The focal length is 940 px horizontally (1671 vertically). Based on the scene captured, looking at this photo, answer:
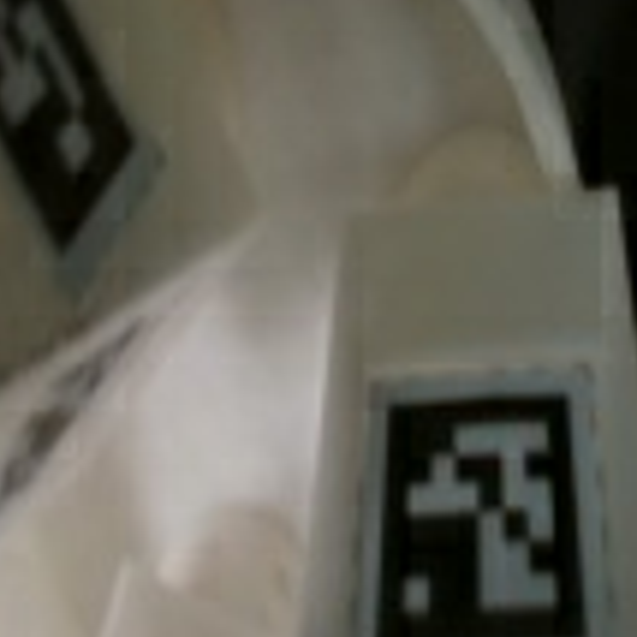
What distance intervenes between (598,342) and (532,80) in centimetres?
1.9

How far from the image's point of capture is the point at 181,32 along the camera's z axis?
0.125 meters

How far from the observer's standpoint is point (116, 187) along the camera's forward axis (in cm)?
9.8

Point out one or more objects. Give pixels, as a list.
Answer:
- chunky white plastic leg (491, 485)

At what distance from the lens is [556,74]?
0.147 meters

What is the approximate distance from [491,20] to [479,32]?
0.023m

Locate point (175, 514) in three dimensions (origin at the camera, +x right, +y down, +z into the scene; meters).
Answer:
(-0.024, 0.019, 0.164)

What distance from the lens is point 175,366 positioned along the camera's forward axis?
0.157 meters

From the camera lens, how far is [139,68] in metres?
0.111

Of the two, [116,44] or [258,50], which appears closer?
[116,44]

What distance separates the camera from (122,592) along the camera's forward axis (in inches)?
5.38

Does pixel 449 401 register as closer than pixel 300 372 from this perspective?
Yes

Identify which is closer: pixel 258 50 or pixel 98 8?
pixel 98 8

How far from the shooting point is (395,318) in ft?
0.304

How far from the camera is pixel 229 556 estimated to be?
0.531ft

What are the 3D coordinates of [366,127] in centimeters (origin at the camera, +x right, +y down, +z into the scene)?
(0.7, -1.7, 14.5)

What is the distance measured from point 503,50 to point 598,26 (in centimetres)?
5.0

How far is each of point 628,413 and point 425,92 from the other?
0.212 feet
